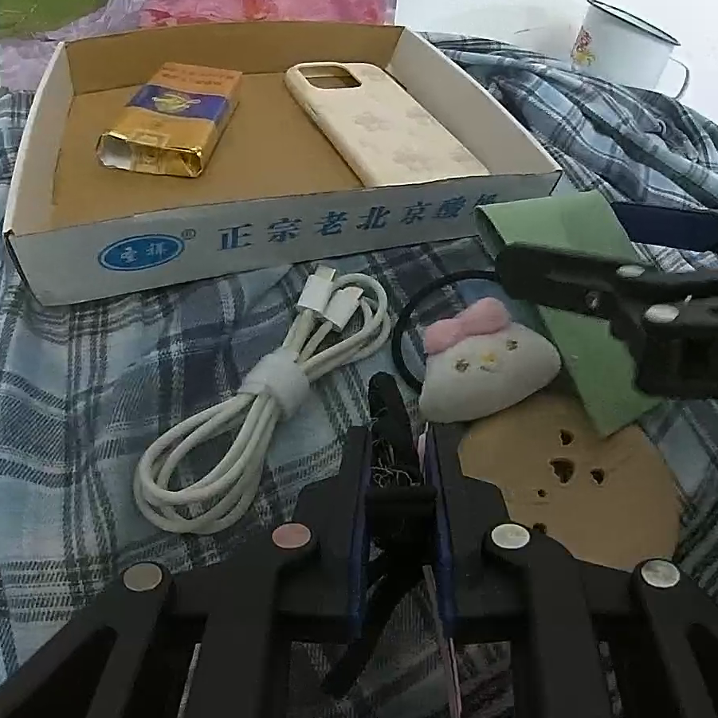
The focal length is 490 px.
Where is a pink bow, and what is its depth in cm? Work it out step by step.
Position in the image: (485, 318)
Edge pixels: (423, 339), (506, 309)
Span in the image = √((506 - 423)² + (339 - 309)²) = 88 px
Actual span ≈ 2.9 cm
Distance from the camera = focal length · actual span / span in the image = 490 · 2.9 / 88 = 16.1 cm
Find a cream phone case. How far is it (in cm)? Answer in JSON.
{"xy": [388, 138], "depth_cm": 25.2}
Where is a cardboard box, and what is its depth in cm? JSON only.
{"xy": [87, 228], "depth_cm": 13.2}
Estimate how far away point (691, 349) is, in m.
0.097
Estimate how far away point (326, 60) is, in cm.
30.1
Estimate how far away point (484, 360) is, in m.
0.146
